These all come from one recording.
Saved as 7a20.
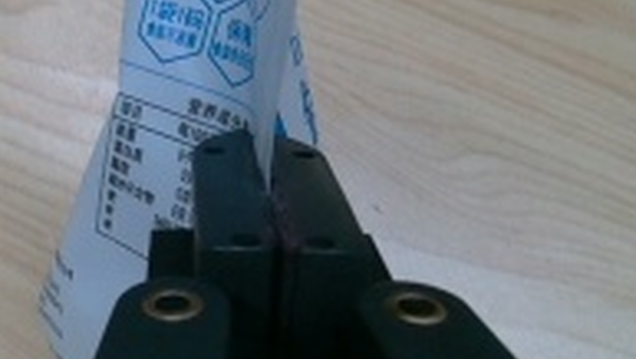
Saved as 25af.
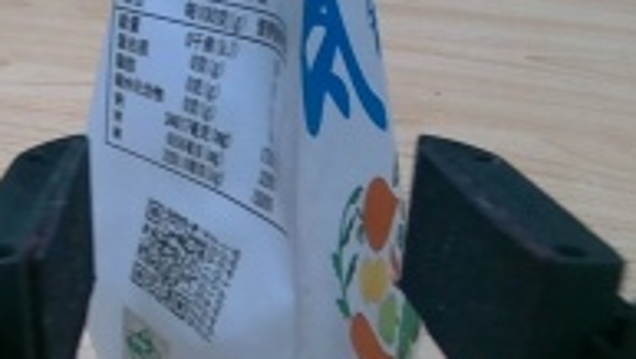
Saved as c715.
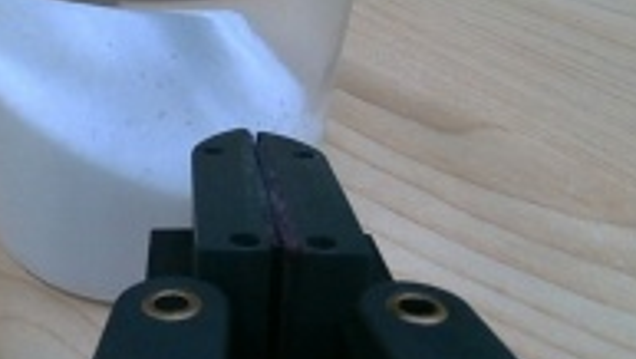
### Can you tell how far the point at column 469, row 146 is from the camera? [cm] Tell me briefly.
About 19.7 cm.

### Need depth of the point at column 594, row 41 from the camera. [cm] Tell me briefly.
Looks like 24.1 cm.

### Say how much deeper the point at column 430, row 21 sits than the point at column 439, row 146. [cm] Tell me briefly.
I'd say 4.0 cm.

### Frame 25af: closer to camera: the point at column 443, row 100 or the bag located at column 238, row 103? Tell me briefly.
It's the bag located at column 238, row 103.

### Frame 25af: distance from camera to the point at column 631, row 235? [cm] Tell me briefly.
It's roughly 23.5 cm from the lens.

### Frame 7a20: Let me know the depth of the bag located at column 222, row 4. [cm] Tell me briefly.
11.5 cm.

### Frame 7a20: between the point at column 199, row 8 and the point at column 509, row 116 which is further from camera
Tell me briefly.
The point at column 509, row 116 is further.

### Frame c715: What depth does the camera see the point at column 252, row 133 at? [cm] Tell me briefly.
11.3 cm from the camera.

